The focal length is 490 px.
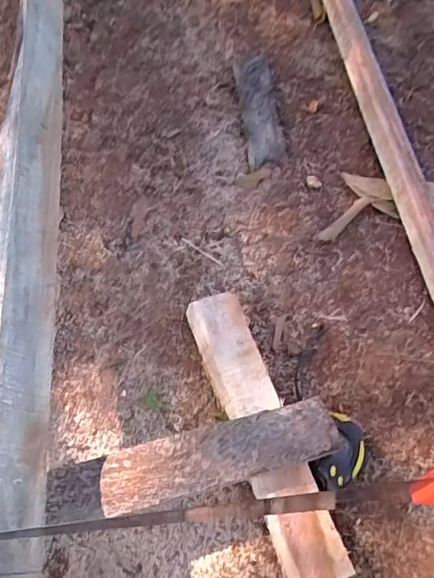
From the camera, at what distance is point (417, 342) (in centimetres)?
61.6

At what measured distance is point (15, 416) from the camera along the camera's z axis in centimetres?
39.9

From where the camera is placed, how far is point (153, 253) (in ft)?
2.099

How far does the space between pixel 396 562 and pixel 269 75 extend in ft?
2.266

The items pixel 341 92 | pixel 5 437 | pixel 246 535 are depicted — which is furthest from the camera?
pixel 341 92

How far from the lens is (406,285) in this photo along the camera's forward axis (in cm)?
65.3

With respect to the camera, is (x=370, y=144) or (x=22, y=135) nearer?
(x=22, y=135)

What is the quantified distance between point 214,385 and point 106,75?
0.512 meters

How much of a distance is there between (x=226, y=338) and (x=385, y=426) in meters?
0.211

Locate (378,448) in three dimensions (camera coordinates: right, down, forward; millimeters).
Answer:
(184, 183, 554)

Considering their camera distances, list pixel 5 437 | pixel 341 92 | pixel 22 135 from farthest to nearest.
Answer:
pixel 341 92 → pixel 22 135 → pixel 5 437

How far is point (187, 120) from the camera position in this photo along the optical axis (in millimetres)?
740

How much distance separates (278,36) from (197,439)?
2.236ft

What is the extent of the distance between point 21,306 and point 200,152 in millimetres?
375

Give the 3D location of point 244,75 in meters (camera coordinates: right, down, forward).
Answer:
(0.040, -0.318, 0.769)

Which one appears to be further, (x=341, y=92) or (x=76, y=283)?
(x=341, y=92)

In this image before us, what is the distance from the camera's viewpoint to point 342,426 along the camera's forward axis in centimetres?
53.2

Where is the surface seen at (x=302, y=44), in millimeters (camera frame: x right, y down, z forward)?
(138, -396, 843)

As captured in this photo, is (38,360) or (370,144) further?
(370,144)

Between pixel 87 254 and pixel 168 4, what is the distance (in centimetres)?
49.4

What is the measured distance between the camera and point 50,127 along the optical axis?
590 millimetres

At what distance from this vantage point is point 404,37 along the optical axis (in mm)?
901

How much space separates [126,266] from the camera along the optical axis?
24.64 inches
